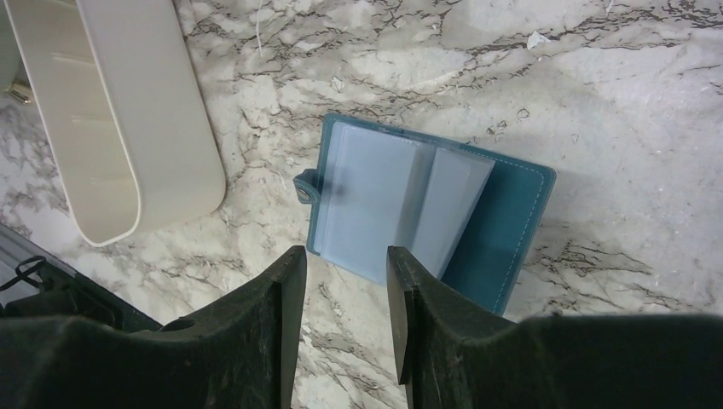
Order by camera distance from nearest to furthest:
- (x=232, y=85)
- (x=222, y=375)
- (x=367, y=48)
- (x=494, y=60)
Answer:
1. (x=222, y=375)
2. (x=494, y=60)
3. (x=367, y=48)
4. (x=232, y=85)

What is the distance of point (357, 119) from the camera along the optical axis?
0.770ft

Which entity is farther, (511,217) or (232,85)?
(232,85)

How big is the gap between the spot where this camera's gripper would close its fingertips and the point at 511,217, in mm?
82

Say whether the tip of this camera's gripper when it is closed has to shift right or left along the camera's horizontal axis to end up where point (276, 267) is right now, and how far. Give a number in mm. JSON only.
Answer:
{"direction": "left", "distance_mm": 21}

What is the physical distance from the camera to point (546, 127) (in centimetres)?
19.4

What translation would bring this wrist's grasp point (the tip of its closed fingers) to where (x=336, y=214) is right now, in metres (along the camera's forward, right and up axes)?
(0.090, -0.011, 0.014)

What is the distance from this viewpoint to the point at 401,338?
0.111 meters

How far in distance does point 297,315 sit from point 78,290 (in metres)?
0.487

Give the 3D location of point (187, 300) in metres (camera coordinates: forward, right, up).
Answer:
(0.374, -0.180, -0.095)

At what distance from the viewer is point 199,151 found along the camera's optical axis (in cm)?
29.2

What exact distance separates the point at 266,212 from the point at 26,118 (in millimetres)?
428

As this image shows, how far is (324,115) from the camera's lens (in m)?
0.259

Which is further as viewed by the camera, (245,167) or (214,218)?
(214,218)

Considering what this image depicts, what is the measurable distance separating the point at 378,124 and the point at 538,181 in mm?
102

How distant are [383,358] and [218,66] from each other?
264 millimetres

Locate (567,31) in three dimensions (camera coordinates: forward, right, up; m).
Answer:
(0.183, 0.102, 0.088)

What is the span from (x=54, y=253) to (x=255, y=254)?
15.44 inches

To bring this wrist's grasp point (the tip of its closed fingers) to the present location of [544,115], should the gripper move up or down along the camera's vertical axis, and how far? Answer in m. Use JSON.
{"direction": "up", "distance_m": 0.067}

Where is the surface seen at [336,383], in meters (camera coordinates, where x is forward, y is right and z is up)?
(0.294, -0.022, -0.141)

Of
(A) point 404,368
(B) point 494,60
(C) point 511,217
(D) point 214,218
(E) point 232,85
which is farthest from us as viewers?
(D) point 214,218

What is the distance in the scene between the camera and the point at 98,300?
0.454 metres

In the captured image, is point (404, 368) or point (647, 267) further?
point (647, 267)

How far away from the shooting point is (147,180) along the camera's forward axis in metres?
0.248

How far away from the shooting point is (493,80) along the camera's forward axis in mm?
203

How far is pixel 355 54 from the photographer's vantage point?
24.1 cm

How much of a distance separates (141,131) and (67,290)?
358 millimetres
